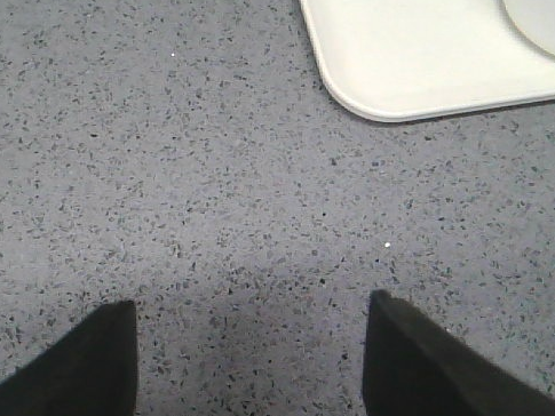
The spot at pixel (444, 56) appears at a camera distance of 30 cm.
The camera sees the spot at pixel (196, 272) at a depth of 24 cm.
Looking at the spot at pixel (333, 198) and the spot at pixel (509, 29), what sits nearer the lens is the spot at pixel (333, 198).
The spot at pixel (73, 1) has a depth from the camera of 29 cm.
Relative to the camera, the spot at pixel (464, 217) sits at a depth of 27 cm.
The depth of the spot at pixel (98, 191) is 25 cm.
